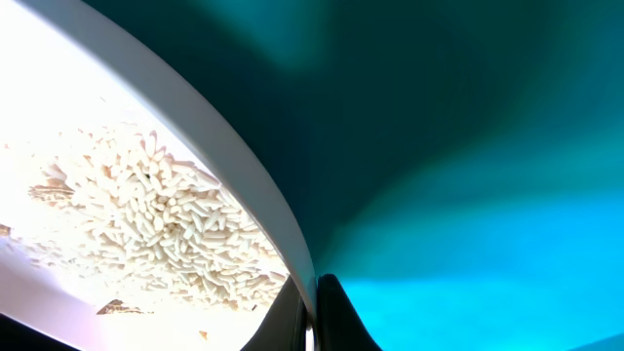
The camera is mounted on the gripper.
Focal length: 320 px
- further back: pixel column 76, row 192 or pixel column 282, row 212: Pixel column 76, row 192
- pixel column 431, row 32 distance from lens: 2.7 inches
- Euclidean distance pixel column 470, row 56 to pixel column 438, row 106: 0.5 inches
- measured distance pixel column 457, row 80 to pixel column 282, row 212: 2.0 inches
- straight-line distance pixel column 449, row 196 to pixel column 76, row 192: 5.0 inches
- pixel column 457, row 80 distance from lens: 2.9 inches
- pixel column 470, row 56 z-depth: 2.8 inches
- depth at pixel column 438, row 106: 3.1 inches
